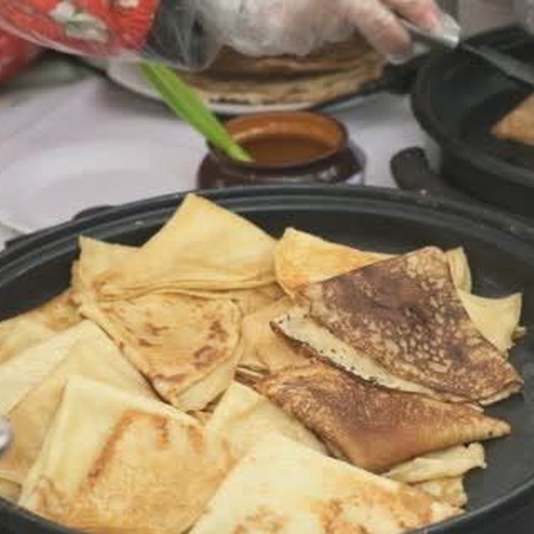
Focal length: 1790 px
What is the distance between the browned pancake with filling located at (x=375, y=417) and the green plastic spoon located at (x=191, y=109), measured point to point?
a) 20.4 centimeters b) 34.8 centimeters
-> b
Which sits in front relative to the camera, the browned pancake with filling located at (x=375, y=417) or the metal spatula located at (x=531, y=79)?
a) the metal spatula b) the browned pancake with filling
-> b
